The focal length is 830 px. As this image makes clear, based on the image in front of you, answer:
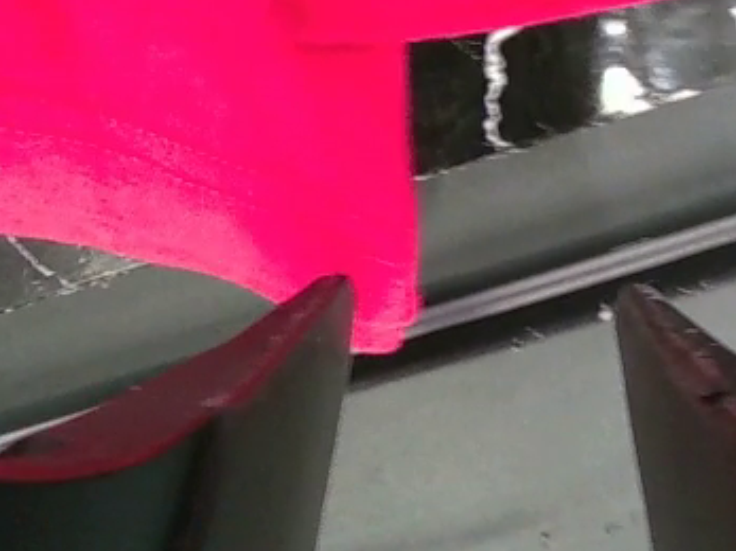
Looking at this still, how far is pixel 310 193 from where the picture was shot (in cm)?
14.9

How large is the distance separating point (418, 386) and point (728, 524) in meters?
0.108

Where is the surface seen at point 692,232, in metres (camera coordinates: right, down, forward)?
(0.066, -0.009, 0.162)

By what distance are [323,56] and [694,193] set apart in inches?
3.07

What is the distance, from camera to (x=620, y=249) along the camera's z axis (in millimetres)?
165

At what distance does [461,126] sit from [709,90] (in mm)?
47

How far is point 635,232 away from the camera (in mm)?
163

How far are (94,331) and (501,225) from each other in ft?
0.289

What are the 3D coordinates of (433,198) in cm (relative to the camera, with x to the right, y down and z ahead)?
(1.3, -1.5, 16.2)

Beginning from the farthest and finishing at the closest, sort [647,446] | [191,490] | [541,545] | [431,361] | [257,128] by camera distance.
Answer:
[541,545] → [431,361] → [257,128] → [647,446] → [191,490]

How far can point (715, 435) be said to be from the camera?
8.6 centimetres

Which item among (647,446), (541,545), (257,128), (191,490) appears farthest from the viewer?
(541,545)

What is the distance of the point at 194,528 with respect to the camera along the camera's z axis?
0.268 feet

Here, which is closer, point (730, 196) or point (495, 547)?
point (730, 196)

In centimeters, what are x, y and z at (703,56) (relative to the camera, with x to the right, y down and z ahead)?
(6.1, -4.0, 14.1)

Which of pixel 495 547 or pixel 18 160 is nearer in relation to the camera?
pixel 18 160

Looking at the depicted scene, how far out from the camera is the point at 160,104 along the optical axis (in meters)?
0.146

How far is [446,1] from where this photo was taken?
0.128 m

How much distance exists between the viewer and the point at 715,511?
0.086 meters

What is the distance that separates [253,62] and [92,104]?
3.1cm

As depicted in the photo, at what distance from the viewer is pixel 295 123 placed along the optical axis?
0.142 m

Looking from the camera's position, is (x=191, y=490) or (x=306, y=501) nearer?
(x=191, y=490)

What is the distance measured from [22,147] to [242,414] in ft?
0.272
